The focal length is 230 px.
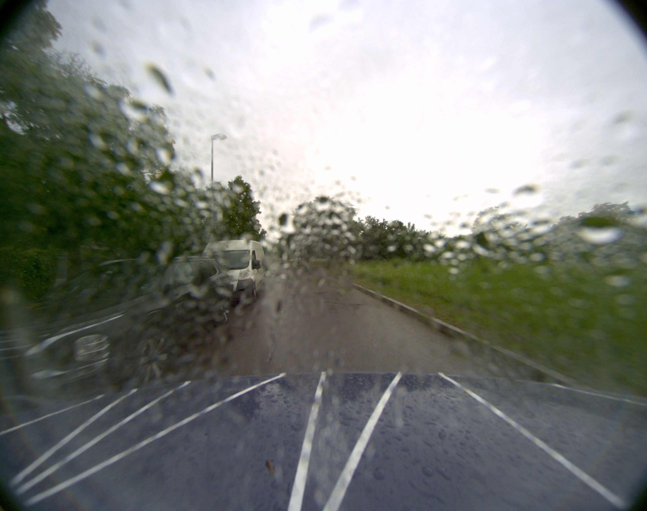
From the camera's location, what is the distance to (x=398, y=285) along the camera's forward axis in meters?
9.67

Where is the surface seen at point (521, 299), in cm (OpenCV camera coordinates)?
(512, 107, 591)

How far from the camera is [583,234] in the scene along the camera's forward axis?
23.2 metres

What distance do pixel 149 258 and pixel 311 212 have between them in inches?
577

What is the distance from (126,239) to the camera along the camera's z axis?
5.51 meters

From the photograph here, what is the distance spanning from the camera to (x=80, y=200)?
3.83 m

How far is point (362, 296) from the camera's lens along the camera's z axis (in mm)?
9752

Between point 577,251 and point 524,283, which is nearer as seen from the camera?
point 524,283

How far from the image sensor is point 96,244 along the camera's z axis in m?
4.71

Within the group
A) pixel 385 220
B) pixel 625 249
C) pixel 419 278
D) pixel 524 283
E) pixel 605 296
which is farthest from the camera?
pixel 385 220

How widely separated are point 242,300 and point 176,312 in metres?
4.08

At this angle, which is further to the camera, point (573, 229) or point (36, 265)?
point (573, 229)

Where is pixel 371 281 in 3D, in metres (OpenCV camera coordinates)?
(2.58, 1.32, 12.60)

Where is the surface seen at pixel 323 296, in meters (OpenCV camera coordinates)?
(-0.05, 1.63, 9.64)

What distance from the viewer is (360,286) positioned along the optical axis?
459 inches

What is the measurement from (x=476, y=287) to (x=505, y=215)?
24454 millimetres

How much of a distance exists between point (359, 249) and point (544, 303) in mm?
20639

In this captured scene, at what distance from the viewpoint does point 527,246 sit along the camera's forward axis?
24618mm

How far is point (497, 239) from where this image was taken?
24.2m

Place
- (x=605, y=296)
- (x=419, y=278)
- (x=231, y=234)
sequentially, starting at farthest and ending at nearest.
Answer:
(x=231, y=234), (x=419, y=278), (x=605, y=296)

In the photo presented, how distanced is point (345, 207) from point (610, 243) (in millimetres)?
26440

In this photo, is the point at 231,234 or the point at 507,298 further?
the point at 231,234

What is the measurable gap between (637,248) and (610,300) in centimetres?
2802
